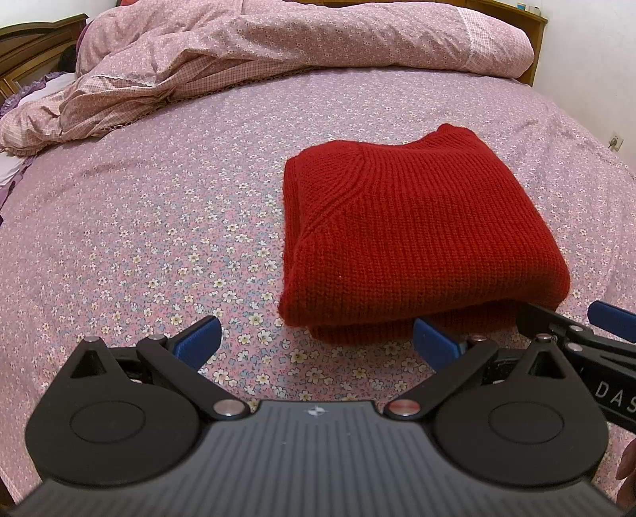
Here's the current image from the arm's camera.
A string stretched from the crumpled pink quilt at x=207, y=60 to the red knitted sweater at x=413, y=235 would measure 0.627 meters.
The vector from the spot at x=279, y=240 to the spot at x=160, y=186 has a length of 0.210 meters.
Comparing how far the spot at x=279, y=240 and the crumpled pink quilt at x=207, y=60 are from the camera, the farther is the crumpled pink quilt at x=207, y=60.
Of the red knitted sweater at x=413, y=235 and the pink flowered bedsheet at x=159, y=239, the more remote from the camera is the pink flowered bedsheet.
